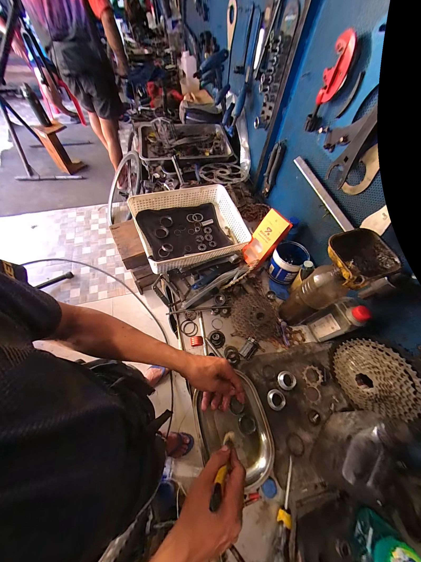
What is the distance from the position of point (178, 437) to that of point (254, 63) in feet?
5.374

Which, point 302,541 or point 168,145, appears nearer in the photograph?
point 302,541

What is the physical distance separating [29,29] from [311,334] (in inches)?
118.16

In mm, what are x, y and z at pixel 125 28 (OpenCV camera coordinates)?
(-694, -2053, 1605)

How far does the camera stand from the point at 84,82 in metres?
1.272

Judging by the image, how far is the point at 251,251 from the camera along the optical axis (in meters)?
0.660

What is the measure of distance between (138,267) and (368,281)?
1.250 meters

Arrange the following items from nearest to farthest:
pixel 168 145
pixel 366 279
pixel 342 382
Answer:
pixel 366 279, pixel 342 382, pixel 168 145

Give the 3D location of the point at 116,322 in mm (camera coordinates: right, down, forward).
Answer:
(-186, 82, 391)

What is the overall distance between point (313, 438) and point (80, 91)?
2.238 meters

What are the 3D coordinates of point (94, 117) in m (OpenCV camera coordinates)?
(-0.952, -1.339, 1.613)

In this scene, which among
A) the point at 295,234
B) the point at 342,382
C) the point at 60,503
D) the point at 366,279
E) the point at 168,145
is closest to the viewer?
the point at 60,503

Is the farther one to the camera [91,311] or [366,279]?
[91,311]

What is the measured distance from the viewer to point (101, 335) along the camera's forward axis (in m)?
0.364

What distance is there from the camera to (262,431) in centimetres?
45.6

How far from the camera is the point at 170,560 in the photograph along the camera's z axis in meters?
0.254

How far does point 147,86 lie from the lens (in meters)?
1.128

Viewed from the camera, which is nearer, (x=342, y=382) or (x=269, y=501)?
(x=269, y=501)

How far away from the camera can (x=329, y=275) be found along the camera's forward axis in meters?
0.387

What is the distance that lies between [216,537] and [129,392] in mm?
272

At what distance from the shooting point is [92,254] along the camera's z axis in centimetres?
166.6

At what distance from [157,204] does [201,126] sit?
22.91 inches

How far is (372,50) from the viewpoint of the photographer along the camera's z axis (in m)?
0.327
